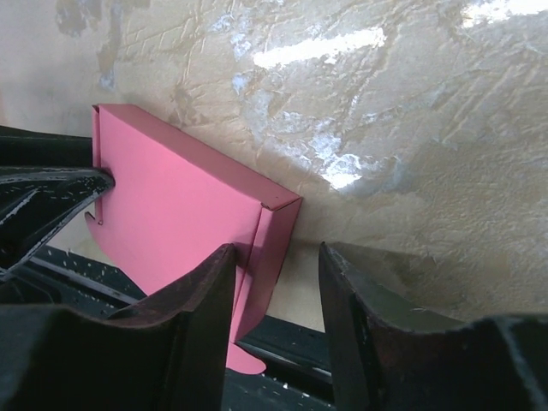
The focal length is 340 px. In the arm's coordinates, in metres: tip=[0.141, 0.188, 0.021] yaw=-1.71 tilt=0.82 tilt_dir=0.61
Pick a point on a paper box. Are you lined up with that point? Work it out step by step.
Paper box: at (181, 200)
Going straight down, the gripper lands at: (277, 251)
Error right in the image ≈ -0.051 m
Error up in the image ≈ 0.017 m
Image right, in the arm's axes = (cos(yaw), sin(yaw)) = (cos(-1.71), sin(-1.71)) = (-0.139, -0.990)
Image up, in the arm's axes = (-sin(yaw), cos(yaw)) = (0.990, -0.139)
Move = error right * image right + error up * image up = -0.051 * (-0.139, -0.990) + 0.017 * (0.990, -0.139) = (0.024, 0.048) m
Target = tip + move = (0.141, 0.188) + (0.024, 0.048) = (0.165, 0.236) m
Length of the move = sqrt(0.024^2 + 0.048^2) = 0.054 m
Lined up (within 0.02 m)? 0.054 >= 0.02, so no
